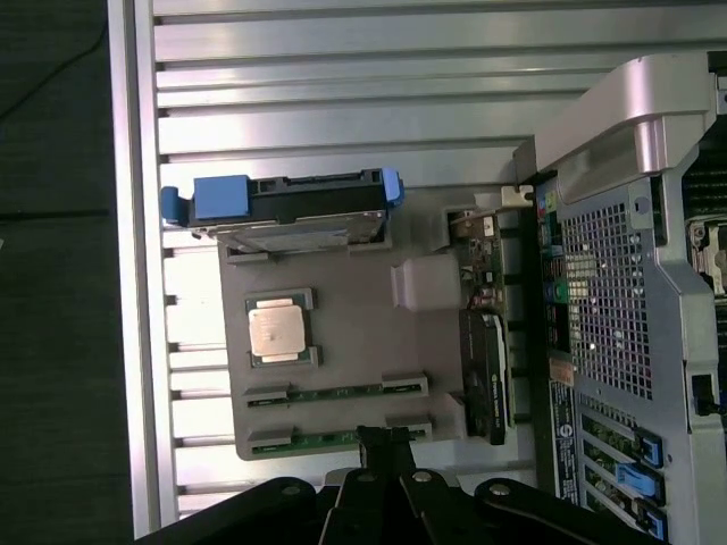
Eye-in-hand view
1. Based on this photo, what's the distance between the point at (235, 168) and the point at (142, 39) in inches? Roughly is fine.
I get 5 inches.
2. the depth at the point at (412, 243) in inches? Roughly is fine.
Depth: 15 inches.
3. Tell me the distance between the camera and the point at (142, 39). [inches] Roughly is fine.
Roughly 15 inches from the viewpoint.
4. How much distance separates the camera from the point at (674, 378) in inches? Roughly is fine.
It's 9 inches away.
